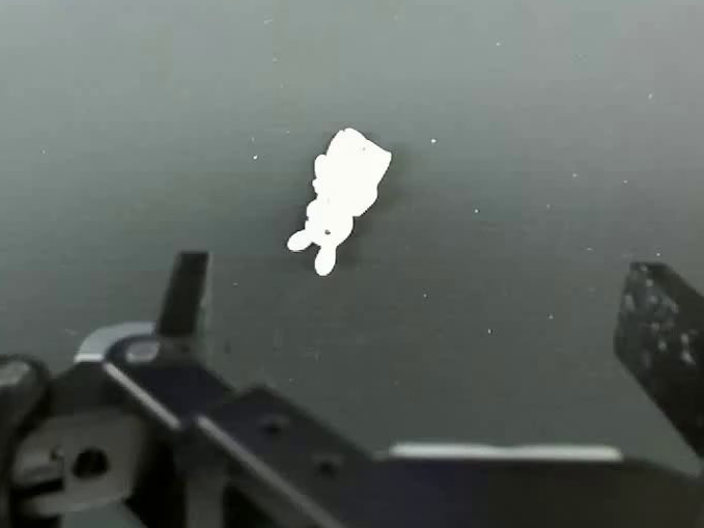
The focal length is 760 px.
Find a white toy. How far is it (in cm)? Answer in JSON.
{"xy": [353, 166], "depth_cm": 49.8}
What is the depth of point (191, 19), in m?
0.493
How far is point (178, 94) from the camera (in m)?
0.509
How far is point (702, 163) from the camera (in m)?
0.520
